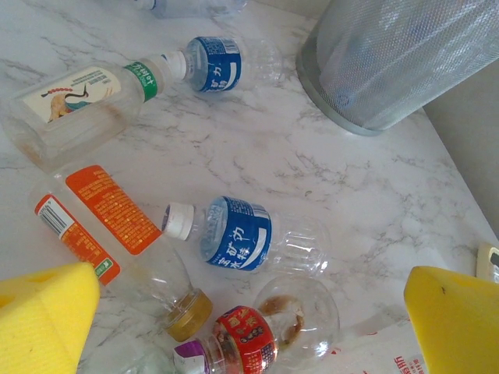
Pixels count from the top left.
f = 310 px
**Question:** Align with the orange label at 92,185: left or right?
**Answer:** Left.

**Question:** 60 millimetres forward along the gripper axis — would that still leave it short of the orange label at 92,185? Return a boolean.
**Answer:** True

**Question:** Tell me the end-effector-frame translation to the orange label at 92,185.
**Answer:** Left 118 millimetres, down 37 millimetres, forward 124 millimetres.

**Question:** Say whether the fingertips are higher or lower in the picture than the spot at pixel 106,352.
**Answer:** Higher.

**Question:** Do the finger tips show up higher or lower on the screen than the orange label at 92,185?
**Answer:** Lower.

